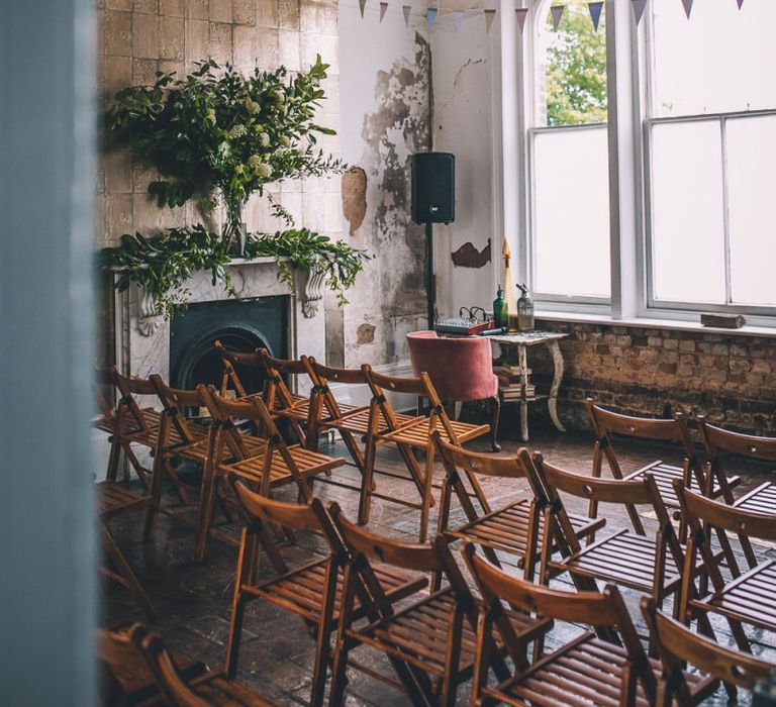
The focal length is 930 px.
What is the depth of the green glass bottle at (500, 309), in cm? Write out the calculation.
Edges: (498, 285), (500, 328)
Physical span ≈ 36.5 cm
Apparent span = √((500 - 498)² + (328 - 285)²) = 43 px
Distance = focal length · physical span / apparent span = 930 · 36.5 / 43 = 789.4 cm
